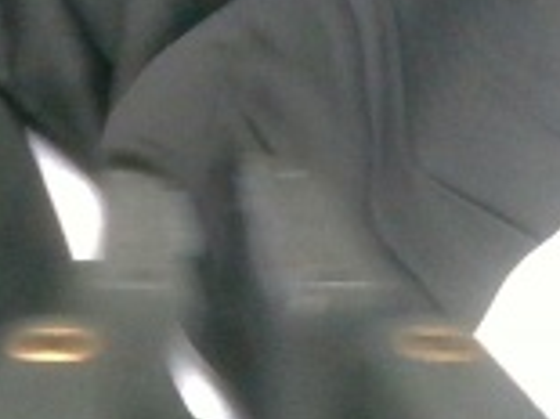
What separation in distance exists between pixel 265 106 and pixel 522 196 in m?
0.061

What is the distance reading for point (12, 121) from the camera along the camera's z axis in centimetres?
13.8

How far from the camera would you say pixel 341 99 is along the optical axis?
0.171 m

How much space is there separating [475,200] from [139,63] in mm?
77

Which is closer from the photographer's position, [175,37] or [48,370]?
[48,370]

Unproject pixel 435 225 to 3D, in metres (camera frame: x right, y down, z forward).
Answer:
(0.030, 0.003, 0.168)

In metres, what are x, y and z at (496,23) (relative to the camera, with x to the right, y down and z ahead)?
(0.052, -0.046, 0.206)

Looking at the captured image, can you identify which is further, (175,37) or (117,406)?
(175,37)

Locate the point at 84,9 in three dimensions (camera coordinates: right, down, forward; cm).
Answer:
(-4.2, -4.3, 16.2)

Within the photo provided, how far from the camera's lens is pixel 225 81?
155mm

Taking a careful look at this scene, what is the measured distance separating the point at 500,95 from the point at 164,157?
9.6 centimetres

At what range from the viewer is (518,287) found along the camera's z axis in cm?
15.3

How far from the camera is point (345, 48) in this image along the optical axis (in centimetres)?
17.7

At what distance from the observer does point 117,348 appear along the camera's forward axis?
72mm

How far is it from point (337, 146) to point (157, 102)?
4.3 centimetres

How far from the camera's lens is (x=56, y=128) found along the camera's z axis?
0.142 m

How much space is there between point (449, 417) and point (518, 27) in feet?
0.528

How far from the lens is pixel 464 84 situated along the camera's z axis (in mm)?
192

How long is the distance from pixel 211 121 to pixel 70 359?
0.265ft

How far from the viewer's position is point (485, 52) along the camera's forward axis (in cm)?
19.9
